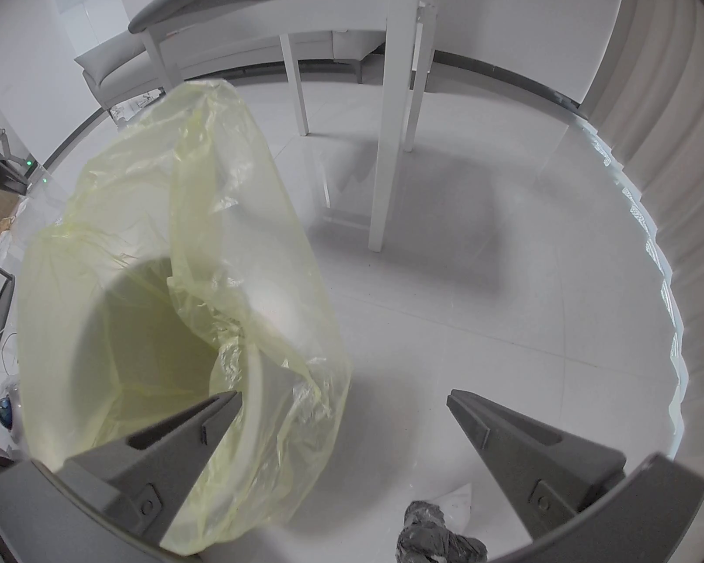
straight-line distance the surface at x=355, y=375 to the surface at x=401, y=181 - 45.8cm
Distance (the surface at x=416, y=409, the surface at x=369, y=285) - 22.4cm
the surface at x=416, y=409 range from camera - 32.0cm
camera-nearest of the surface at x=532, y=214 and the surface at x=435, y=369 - The surface at x=435, y=369
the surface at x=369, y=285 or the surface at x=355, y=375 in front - The surface at x=355, y=375
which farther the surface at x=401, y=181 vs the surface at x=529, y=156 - The surface at x=529, y=156
